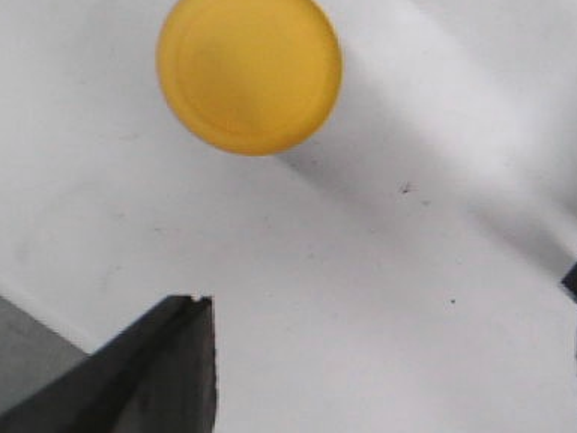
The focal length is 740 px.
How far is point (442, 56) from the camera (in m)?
0.234
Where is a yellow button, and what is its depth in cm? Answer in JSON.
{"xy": [250, 54], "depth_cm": 15.3}
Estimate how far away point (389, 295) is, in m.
0.246
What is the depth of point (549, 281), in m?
0.254
